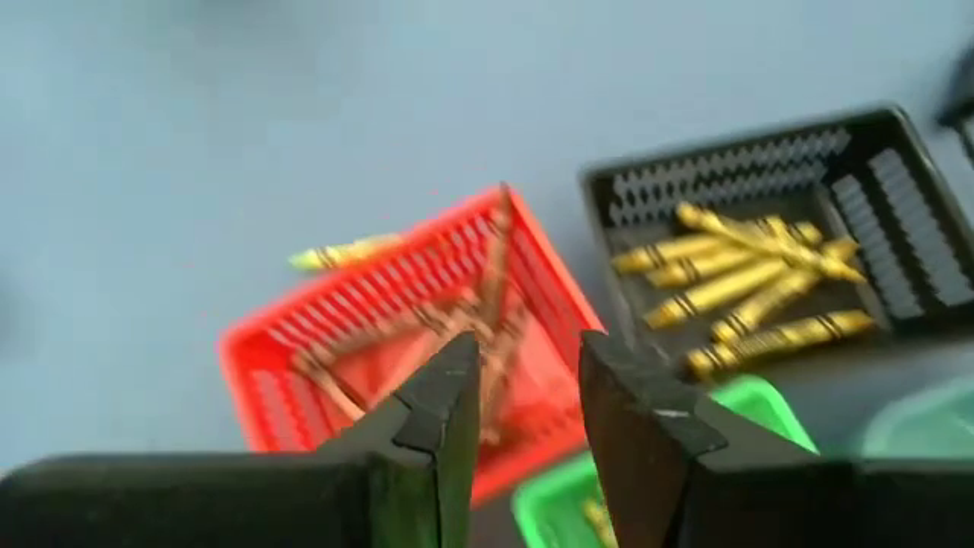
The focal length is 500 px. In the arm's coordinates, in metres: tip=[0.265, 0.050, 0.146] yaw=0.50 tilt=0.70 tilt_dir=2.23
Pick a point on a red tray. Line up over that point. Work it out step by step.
Red tray: at (394, 347)
Spot straight below the gripper: (544, 405)
Gap right in the picture ≈ -0.079 m
Gap up in the picture ≈ 0.031 m
Picture right, in the arm's axes = (cos(yaw), sin(yaw)) = (cos(0.50), sin(0.50)) = (0.878, 0.479)
Picture up, in the arm's axes = (-sin(yaw), cos(yaw)) = (-0.479, 0.878)
Move = gap right * picture right + gap up * picture up = -0.079 * (0.878, 0.479) + 0.031 * (-0.479, 0.878) = (-0.084, -0.011) m
New position = tip + move = (0.265, 0.050) + (-0.084, -0.011) = (0.181, 0.039) m
Length of the move = sqrt((-0.084)^2 + (-0.011)^2) = 0.085 m
Lined up before moving (within 0.02 m)? 0.085 >= 0.02, so no
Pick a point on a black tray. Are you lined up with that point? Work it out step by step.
Black tray: at (761, 229)
Spot straight below the gripper: (544, 405)
Gap right in the picture ≈ 0.118 m
Gap up in the picture ≈ 0.089 m
Picture right, in the arm's axes = (cos(yaw), sin(yaw)) = (cos(0.50), sin(0.50)) = (0.878, 0.479)
Picture up, in the arm's axes = (-sin(yaw), cos(yaw)) = (-0.479, 0.878)
Move = gap right * picture right + gap up * picture up = 0.118 * (0.878, 0.479) + 0.089 * (-0.479, 0.878) = (0.061, 0.135) m
New position = tip + move = (0.265, 0.050) + (0.061, 0.135) = (0.326, 0.185) m
Length of the move = sqrt(0.061^2 + 0.135^2) = 0.148 m
Lined up (within 0.02 m)? 0.148 >= 0.02, so no
